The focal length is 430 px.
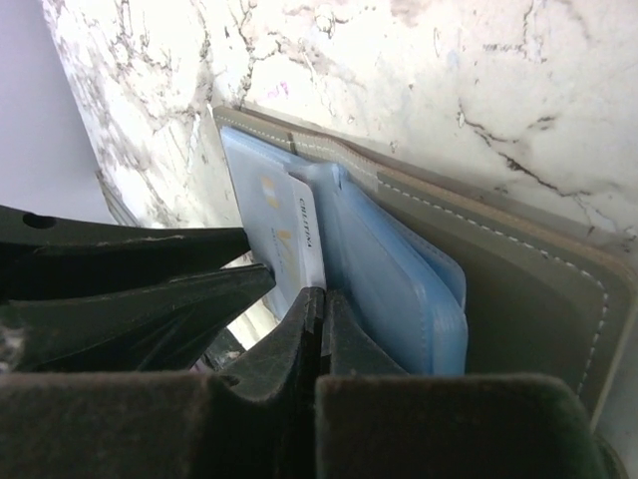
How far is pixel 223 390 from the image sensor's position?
39 millimetres

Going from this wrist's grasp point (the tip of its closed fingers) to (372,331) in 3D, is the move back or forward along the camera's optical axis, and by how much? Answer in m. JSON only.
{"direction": "back", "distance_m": 0.030}

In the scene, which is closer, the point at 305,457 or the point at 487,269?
the point at 305,457

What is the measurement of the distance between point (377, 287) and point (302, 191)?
0.040 meters

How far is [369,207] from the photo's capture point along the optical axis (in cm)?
11.3

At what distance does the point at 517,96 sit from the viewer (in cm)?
7.5

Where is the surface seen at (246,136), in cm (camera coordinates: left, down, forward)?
(2.7, -3.9, 16.5)

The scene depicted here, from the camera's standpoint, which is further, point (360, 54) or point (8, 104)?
point (8, 104)

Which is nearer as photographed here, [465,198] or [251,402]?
[251,402]

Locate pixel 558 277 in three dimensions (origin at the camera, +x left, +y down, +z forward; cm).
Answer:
(-4.5, 0.7, 7.9)

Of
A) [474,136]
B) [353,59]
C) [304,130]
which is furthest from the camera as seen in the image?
[304,130]

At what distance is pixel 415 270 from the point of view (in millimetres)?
95

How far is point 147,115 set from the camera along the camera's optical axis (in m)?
0.298

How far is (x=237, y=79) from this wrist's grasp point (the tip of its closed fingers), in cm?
8.8

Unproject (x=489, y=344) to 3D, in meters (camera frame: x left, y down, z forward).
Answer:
(-0.041, 0.025, 0.100)

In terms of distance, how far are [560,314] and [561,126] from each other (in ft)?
0.118

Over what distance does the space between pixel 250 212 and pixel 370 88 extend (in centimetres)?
8.8

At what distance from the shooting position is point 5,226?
0.144 meters

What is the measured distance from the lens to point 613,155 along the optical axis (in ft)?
0.215

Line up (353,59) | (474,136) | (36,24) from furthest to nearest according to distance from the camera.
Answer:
(36,24)
(353,59)
(474,136)

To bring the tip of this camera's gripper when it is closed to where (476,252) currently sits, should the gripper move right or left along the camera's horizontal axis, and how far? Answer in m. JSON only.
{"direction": "right", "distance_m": 0.032}

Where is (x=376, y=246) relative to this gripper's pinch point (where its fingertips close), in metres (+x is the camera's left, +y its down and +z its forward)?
(-0.012, -0.018, -0.042)

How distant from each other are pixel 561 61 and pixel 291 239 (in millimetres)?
102

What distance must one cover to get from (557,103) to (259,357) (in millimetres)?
71

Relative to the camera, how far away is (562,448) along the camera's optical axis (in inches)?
1.14

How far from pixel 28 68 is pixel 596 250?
694mm

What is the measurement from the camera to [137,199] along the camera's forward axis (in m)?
0.459
